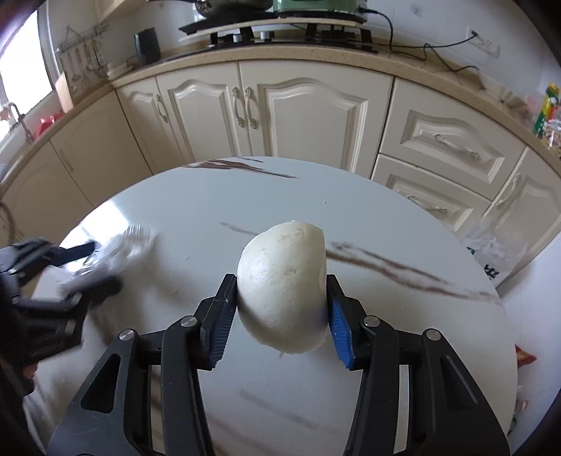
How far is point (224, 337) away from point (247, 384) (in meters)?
0.054

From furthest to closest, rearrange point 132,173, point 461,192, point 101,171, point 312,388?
1. point 132,173
2. point 101,171
3. point 461,192
4. point 312,388

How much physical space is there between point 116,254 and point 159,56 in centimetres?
124.6

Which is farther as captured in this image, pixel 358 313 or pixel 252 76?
pixel 252 76

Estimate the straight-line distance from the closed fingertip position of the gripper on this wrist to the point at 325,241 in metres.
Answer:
0.055

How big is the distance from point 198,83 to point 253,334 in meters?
0.719

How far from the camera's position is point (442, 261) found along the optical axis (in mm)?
143

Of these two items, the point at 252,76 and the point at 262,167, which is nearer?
the point at 262,167

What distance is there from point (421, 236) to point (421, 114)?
15.41 inches

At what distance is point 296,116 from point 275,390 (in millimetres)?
583

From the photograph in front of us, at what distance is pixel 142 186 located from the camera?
226 mm

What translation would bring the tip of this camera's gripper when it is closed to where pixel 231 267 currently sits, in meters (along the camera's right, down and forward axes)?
(-0.036, -0.006, 0.027)

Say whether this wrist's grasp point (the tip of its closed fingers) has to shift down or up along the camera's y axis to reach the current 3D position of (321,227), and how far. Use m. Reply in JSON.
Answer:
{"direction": "up", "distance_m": 0.035}

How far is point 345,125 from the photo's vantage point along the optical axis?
1.609 feet

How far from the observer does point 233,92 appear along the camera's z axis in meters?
0.538

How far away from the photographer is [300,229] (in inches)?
4.39

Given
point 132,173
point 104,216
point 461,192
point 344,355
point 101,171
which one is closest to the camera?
point 344,355

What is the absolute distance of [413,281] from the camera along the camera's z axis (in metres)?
0.137

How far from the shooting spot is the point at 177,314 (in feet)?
0.441

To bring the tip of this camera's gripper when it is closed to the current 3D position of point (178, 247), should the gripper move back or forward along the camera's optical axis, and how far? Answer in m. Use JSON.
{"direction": "forward", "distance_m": 0.040}

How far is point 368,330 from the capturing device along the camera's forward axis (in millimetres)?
70

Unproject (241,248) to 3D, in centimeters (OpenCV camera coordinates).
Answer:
(-2.8, 1.8, 16.5)

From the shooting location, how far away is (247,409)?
9.5 cm

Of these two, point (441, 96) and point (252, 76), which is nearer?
point (441, 96)

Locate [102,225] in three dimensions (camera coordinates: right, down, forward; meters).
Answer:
(-0.205, 0.000, 0.192)

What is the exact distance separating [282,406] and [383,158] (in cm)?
57.3

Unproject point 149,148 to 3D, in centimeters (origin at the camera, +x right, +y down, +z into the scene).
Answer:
(-68.3, -40.8, 95.4)
